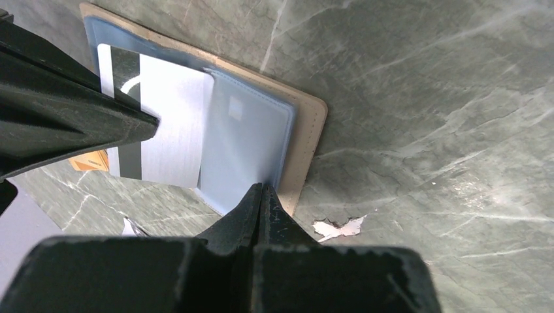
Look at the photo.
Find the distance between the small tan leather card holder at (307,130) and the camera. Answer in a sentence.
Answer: Along the camera's viewing axis, the small tan leather card holder at (307,130) is 126 mm out.
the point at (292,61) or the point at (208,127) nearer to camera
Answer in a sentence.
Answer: Of the point at (292,61) and the point at (208,127), the lower depth value goes to the point at (292,61).
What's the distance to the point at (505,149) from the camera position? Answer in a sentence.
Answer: In camera coordinates, the point at (505,149) has a depth of 91 mm.
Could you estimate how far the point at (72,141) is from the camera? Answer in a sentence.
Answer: From the lens, the point at (72,141) is about 147 mm away.
